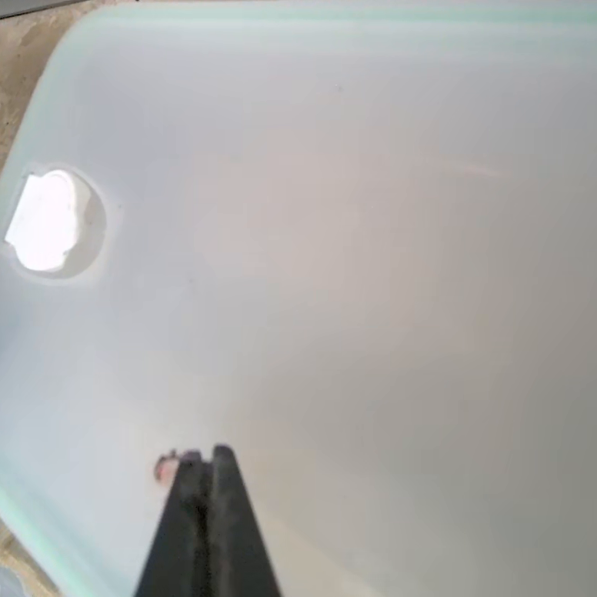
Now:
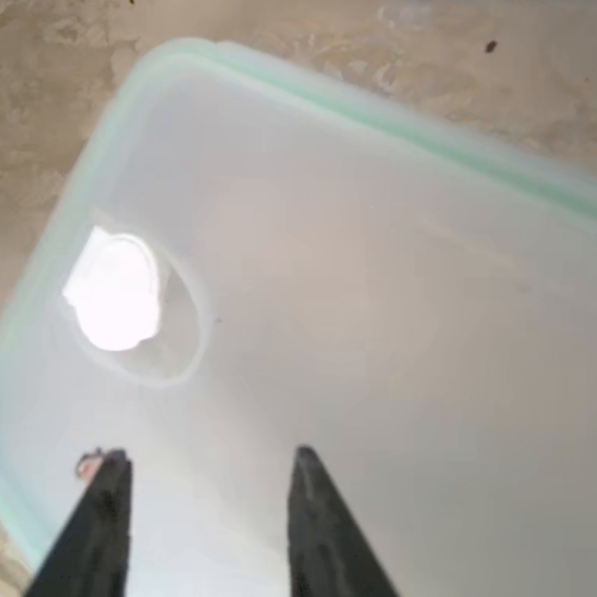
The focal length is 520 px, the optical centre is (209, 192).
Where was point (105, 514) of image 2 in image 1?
on the gripper
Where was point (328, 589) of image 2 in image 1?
on the gripper
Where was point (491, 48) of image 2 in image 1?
out of view
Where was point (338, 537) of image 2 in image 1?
on the gripper
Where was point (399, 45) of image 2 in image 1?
out of view
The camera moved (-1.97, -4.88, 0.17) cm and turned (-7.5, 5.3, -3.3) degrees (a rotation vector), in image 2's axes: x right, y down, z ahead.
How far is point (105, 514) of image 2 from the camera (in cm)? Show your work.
In image 1: it moves with the camera, so can't triangulate
Depth ≈ 7.9 cm
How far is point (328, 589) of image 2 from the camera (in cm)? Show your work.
In image 1: it moves with the camera, so can't triangulate
Depth ≈ 6.8 cm
